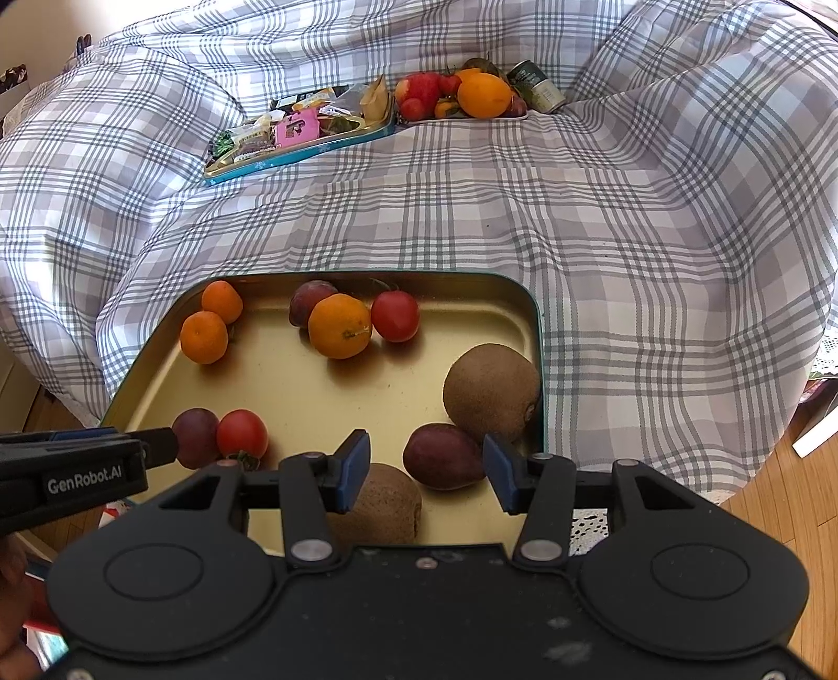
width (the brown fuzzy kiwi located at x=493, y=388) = 5.2 cm
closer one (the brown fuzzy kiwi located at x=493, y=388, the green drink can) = The brown fuzzy kiwi
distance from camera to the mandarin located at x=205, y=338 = 27.1 cm
